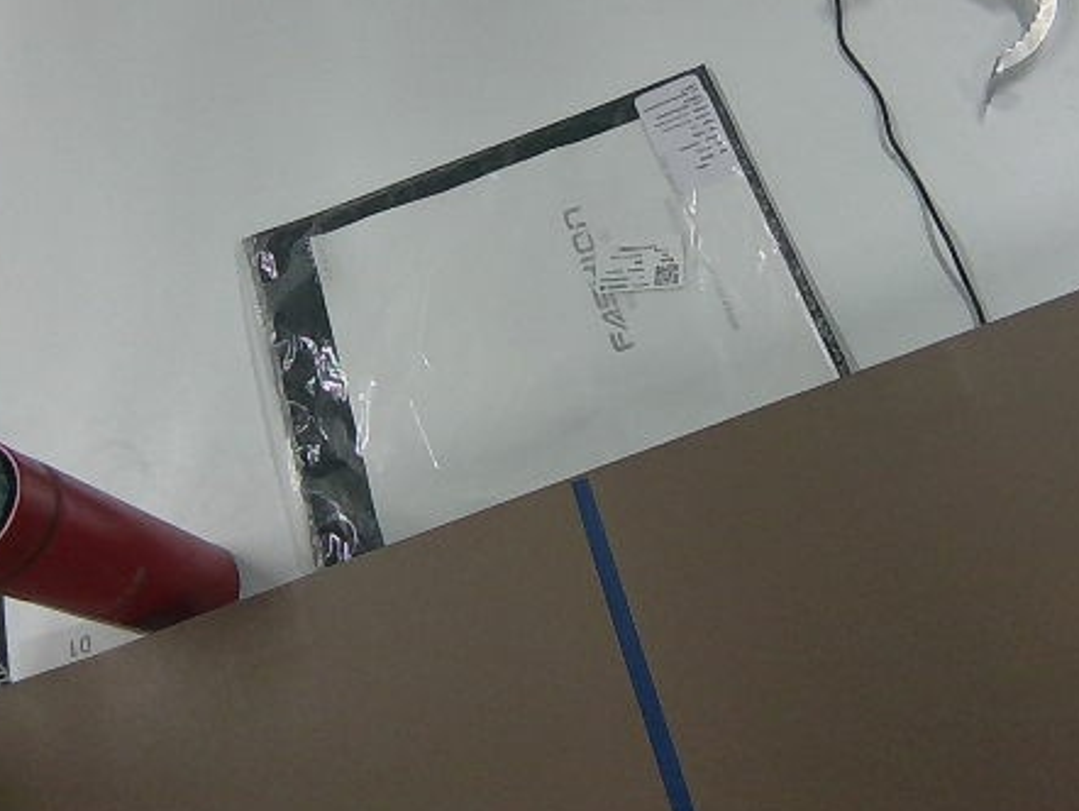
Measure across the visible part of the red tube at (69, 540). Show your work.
Actual span ≈ 6.3 cm
Opposite edges: (51, 607), (85, 485)
Span in the image = sqrt((85 - 51)^2 + (607 - 485)^2) = 127 px
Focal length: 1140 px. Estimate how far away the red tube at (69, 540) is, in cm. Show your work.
Distance = focal length * actual span / span in the image = 1140 * 6.3 / 127 = 56.6 cm
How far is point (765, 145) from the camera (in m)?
0.797
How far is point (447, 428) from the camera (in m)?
0.739
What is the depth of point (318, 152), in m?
0.851
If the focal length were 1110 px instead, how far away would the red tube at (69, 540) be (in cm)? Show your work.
Distance = focal length * actual span / span in the image = 1110 * 6.3 / 127 = 55.1 cm
